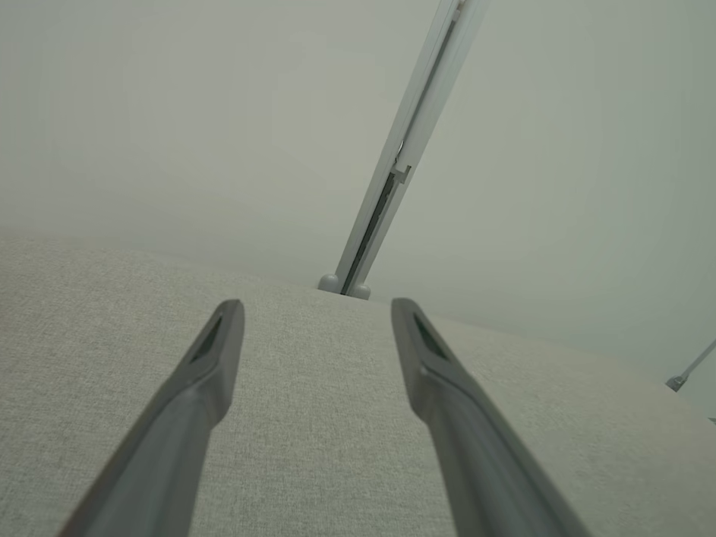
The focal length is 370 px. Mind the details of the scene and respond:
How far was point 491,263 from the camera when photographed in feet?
2.799

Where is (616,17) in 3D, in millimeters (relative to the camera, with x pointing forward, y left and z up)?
(657, -439, 425)

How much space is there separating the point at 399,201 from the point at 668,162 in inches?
22.19

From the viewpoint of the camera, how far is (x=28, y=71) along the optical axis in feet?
1.744

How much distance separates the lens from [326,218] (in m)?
0.746

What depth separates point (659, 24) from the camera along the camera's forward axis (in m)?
0.671

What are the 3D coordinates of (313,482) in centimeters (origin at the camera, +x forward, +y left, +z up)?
(22.1, 2.7, -13.2)

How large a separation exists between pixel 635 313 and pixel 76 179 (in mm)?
1298

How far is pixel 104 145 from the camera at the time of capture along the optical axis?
60.4 cm

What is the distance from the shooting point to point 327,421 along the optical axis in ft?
0.880

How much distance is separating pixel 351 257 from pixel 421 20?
437mm

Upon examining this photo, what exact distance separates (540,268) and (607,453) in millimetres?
575

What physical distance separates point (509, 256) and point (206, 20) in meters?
0.729

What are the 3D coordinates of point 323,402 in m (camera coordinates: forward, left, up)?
(0.282, 0.027, -0.104)

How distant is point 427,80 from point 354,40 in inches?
5.65

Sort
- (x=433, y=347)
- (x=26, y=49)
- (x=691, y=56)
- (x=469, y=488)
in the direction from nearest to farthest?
(x=469, y=488)
(x=433, y=347)
(x=26, y=49)
(x=691, y=56)

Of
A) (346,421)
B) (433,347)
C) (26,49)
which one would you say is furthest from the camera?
(26,49)

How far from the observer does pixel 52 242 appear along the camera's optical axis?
1.194 feet

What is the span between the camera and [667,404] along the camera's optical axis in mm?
546

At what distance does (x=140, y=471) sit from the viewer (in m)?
0.056

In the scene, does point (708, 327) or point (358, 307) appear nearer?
point (358, 307)

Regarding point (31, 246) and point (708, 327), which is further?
point (708, 327)

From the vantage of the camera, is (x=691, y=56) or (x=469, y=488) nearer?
(x=469, y=488)
